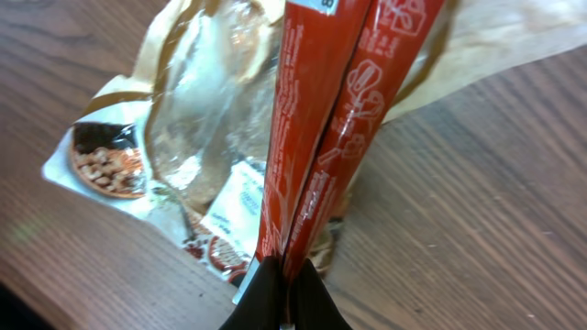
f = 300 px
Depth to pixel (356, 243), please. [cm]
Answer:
around 15.7 cm
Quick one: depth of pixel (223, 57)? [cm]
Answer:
around 13.0 cm
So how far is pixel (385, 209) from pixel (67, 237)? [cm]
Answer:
around 20.5 cm
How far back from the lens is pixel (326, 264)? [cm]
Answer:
around 16.3 cm
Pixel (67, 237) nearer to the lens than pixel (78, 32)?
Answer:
no
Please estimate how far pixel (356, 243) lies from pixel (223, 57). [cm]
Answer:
around 11.2 cm
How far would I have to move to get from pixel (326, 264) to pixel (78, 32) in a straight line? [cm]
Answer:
around 18.3 cm
